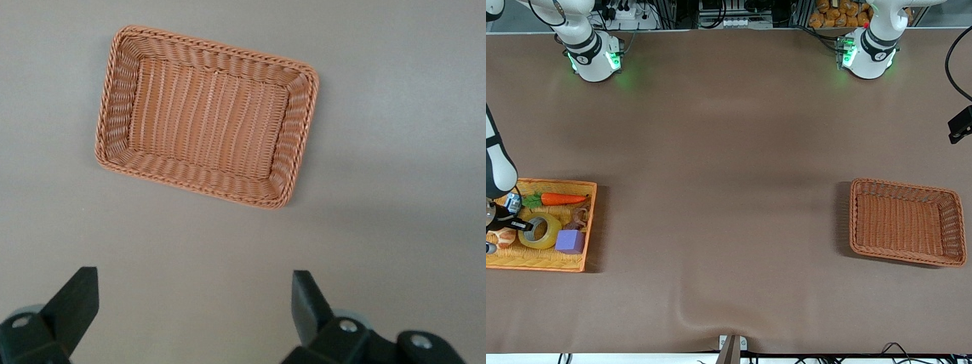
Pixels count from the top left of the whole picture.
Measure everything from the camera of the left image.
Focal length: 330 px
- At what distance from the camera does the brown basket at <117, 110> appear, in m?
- Seen from the camera, the brown basket at <117, 110> lies at a depth of 0.58 m.
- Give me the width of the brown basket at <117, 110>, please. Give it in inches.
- The width of the brown basket at <117, 110> is 14 in.
